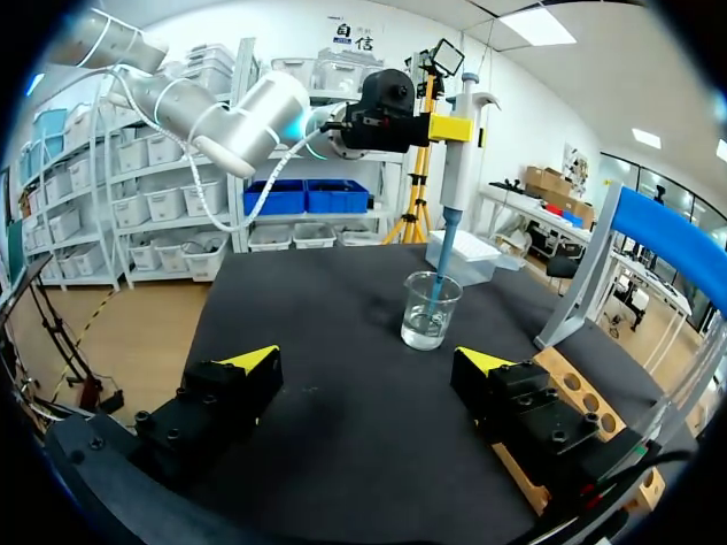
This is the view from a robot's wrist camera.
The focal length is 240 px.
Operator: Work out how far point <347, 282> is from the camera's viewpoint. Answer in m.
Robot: That's 0.42 m.
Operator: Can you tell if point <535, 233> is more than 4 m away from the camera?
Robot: no
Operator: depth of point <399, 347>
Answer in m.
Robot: It's roughly 0.29 m from the lens.
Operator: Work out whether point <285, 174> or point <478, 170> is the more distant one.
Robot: Point <478, 170> lies farther out.
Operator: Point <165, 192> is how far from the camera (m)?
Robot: 1.20 m, roughly.
